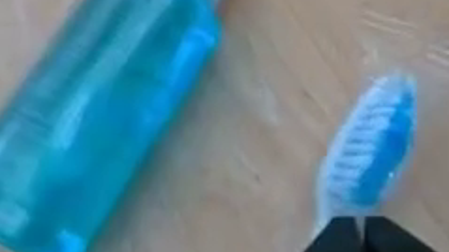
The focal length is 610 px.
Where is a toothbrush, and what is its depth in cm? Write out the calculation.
Position in the image: (374, 140)
Edge pixels: (333, 140), (399, 170)
Apparent size = sqrt((399 - 333)^2 + (170 - 140)^2) = 72 px
Actual size ≈ 1.6 cm
Depth = focal length * actual size / apparent size = 610 * 1.6 / 72 = 13.6 cm
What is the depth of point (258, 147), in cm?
13.6
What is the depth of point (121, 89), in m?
0.13
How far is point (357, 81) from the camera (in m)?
0.14
